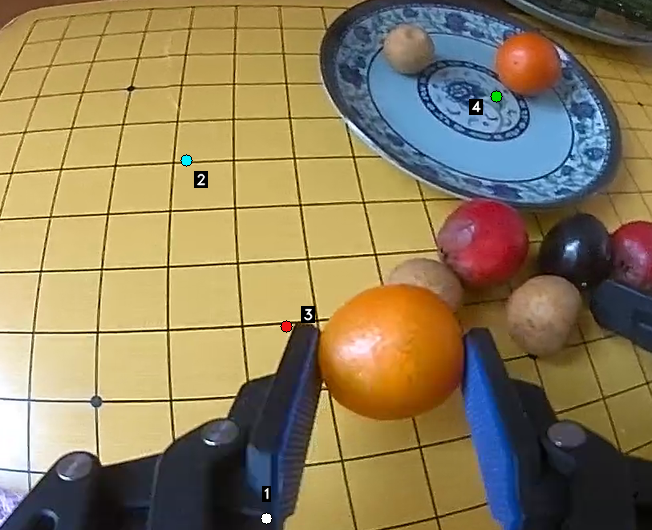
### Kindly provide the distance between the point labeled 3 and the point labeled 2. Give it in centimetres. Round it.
Approximately 8 centimeters.

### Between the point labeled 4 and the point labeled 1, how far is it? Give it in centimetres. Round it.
Approximately 21 centimeters.

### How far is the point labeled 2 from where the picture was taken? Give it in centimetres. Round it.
Approximately 18 centimeters.

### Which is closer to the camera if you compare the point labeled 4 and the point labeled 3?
The point labeled 3.

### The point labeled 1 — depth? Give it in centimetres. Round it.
Approximately 7 centimeters.

